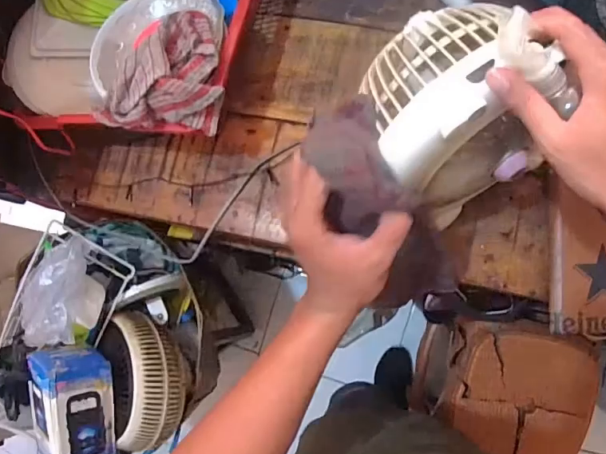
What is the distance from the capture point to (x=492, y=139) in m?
0.390

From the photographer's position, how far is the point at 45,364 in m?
0.667

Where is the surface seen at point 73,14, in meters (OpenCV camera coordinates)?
(-0.298, -0.262, 0.521)

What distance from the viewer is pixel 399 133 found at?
0.341 m

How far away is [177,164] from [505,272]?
1.406ft

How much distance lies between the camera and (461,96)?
0.305m

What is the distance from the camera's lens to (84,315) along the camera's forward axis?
749mm

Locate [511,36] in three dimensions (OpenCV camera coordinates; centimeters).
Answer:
(11.9, -12.0, 26.4)

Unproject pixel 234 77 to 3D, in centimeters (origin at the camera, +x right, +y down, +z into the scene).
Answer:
(-9.6, -19.4, 62.1)

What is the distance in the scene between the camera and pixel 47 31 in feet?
1.703

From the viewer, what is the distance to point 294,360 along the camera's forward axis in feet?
1.230

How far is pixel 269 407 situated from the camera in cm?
36.7

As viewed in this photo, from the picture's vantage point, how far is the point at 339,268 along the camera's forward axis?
1.171 ft
